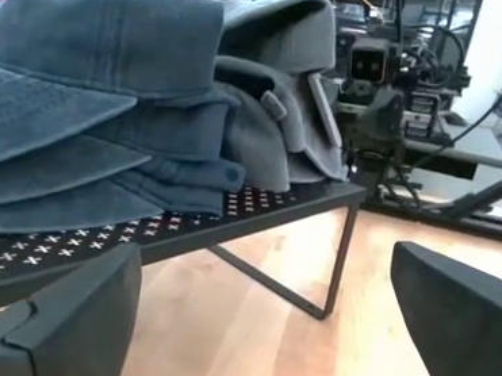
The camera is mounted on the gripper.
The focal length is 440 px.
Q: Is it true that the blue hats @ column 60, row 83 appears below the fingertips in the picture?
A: No.
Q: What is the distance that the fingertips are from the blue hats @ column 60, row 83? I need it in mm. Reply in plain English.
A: Distance is 156 millimeters.
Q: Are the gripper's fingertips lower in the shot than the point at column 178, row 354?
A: No.
